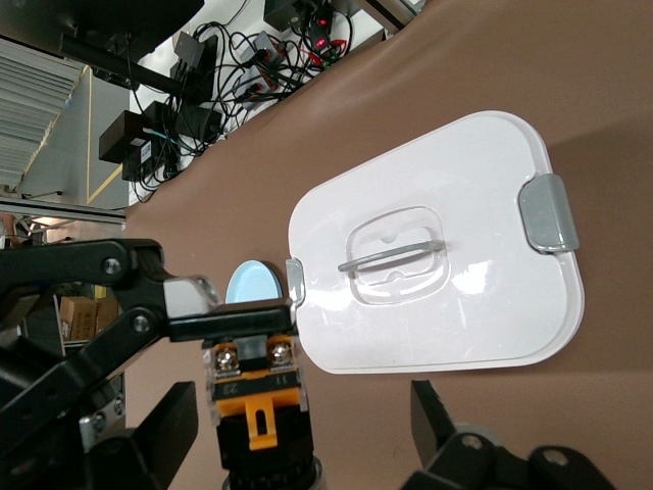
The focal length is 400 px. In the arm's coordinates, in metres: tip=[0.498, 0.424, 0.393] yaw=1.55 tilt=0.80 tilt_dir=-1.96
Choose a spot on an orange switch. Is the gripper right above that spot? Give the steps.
Orange switch: pixel (255, 393)
Spot straight below the gripper: (510, 343)
Error right in the image: about 0.019 m, ignoring height (the point only appears left of the landing spot because of the viewpoint)
Error up in the image: about 0.007 m, ignoring height (the point only appears below the landing spot because of the viewpoint)
Image right, in the arm's axes = (cos(yaw), sin(yaw)) = (cos(1.55), sin(1.55)) = (0.021, 1.000)
Image up, in the arm's axes = (-sin(yaw), cos(yaw)) = (-1.000, 0.021)
Move = error right * image right + error up * image up = 0.019 * (0.021, 1.000) + 0.007 * (-1.000, 0.021) = (-0.007, 0.019) m
Goal = tip + move = (0.498, 0.424) + (-0.007, 0.019) = (0.491, 0.443) m
Distance to move = sqrt((-0.007)^2 + 0.019^2) = 0.02025 m
Lined up (within 0.02 m)? 0.02025 >= 0.02, so no
